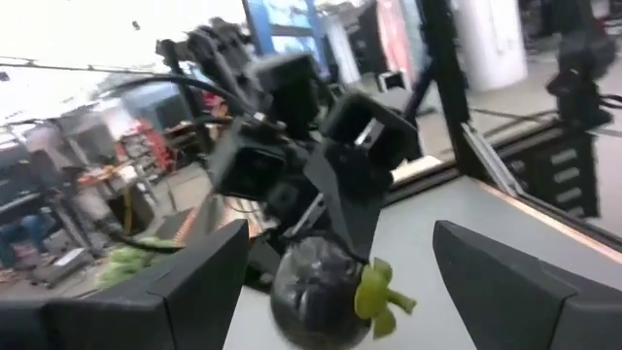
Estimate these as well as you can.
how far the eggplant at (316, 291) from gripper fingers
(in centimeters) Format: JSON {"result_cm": 5.2}
